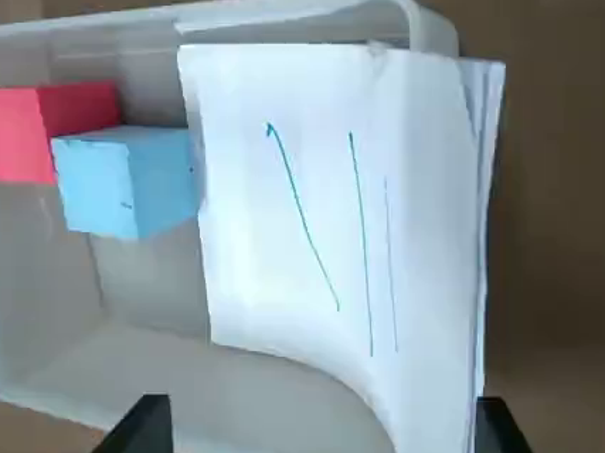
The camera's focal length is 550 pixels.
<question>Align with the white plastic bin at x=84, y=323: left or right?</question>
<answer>left</answer>
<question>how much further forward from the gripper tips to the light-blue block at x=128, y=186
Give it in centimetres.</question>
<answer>roughly 17.4 centimetres</answer>
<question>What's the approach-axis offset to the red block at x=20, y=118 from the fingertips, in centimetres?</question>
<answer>roughly 19.2 centimetres</answer>
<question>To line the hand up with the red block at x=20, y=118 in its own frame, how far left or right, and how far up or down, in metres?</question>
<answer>0.202 metres left / 0.095 metres up</answer>
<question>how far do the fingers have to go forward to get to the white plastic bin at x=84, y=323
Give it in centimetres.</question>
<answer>roughly 27.9 centimetres</answer>
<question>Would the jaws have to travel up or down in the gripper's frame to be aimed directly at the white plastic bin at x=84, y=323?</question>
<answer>down</answer>
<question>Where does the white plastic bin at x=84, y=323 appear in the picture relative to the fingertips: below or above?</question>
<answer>above</answer>
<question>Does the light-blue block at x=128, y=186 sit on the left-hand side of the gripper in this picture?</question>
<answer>yes</answer>
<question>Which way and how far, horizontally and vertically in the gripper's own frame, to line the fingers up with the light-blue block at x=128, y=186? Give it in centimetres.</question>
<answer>12.9 centimetres left / 5.4 centimetres up</answer>
